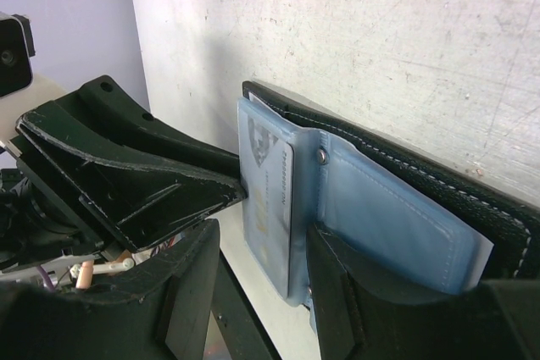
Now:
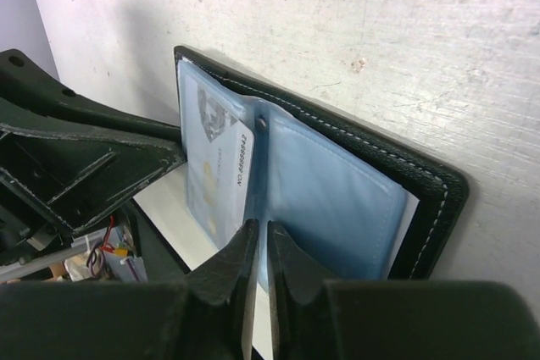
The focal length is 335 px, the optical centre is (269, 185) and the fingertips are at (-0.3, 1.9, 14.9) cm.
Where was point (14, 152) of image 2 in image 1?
[93, 175]
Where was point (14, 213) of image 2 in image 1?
[91, 227]
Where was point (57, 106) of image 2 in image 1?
[137, 130]
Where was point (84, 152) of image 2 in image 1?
[153, 180]
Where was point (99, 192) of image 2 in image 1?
[163, 217]
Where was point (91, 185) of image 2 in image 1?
[157, 210]
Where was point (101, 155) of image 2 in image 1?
[168, 185]
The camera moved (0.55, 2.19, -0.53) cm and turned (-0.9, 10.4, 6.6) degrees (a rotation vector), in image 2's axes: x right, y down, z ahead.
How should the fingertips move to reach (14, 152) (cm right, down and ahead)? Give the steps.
In image 1: (93, 175)
Lens distortion: small
With the camera's turn undone = (93, 175) rotated by (0.9, -10.4, -6.6) degrees = (6, 195)
Disparity in y = 195 - 152 = 43 px
Pixels from centre = 195 - 185 = 10 px
Depth = (focal length × move down - pixels from centre × move ahead) / disparity = (335 × 2.19 - 10 × (-0.53)) / 43 = (733.65 - (-5.3)) / 43 = 738.95 / 43 = 17.2 cm
Right of the camera ≈ -13.3 cm
Down from the camera ≈ -1.7 cm
From the fingertips = (right, down, depth) - fingertips = (-13.3, -1.7, 17.2) - (-0.3, 1.9, 14.9) = (-13.0, -3.6, 2.3) cm
Between the fingers? no
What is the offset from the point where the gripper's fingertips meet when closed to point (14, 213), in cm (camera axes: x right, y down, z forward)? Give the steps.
In image 1: (91, 227)
Lens distortion: small
With the camera's turn undone = (91, 227) rotated by (0.9, -10.4, -6.6) degrees = (11, 253)
Disparity in y = 253 - 213 = 40 px
Pixels from centre = 253 - 185 = 68 px
Depth = (focal length × move down - pixels from centre × move ahead) / disparity = (335 × 2.19 - 68 × (-0.53)) / 40 = (733.65 - (-36.04)) / 40 = 769.69 / 40 = 19.2 cm
Right of the camera ≈ -14.8 cm
Down from the camera ≈ 1.6 cm
From the fingertips = (right, down, depth) - fingertips = (-14.8, 1.6, 19.2) - (-0.3, 1.9, 14.9) = (-14.5, -0.3, 4.3) cm
Between the fingers? no
